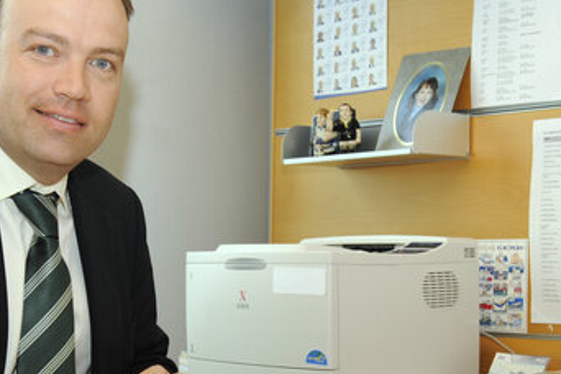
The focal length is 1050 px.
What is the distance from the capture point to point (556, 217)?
6.97ft

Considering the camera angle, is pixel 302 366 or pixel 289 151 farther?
pixel 289 151

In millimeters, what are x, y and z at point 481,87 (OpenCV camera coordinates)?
(433, -212, 2288)

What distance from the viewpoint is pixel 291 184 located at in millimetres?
2750

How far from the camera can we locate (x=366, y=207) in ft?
8.29

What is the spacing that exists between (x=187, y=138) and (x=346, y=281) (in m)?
1.13

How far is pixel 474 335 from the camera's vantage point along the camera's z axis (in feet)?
6.72

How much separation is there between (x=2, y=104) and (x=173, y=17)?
1.12 m

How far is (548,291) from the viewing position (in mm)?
2123

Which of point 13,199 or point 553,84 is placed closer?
point 13,199

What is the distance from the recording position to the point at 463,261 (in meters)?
2.04

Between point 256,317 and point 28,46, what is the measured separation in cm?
62

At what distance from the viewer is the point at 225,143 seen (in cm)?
291

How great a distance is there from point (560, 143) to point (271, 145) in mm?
944

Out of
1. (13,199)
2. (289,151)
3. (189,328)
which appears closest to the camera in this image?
(13,199)

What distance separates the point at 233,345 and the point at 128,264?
0.81ft

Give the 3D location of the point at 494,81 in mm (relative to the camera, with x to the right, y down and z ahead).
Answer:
(457, -224, 2268)

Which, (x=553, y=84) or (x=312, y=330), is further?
(x=553, y=84)

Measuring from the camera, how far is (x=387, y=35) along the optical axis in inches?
98.7

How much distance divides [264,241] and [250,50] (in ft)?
1.77

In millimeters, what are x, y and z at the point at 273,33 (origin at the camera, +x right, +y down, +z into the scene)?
(-21, -419, 2921)

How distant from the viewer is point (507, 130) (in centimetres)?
224

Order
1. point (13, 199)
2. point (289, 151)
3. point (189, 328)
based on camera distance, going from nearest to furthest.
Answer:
point (13, 199) < point (189, 328) < point (289, 151)
